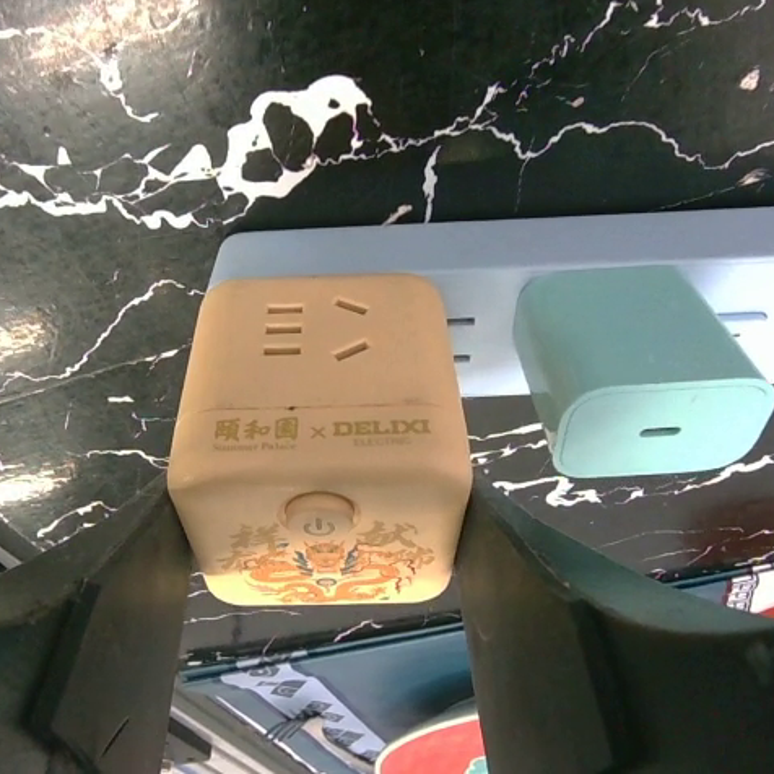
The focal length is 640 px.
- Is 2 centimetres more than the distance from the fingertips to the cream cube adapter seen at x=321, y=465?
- No
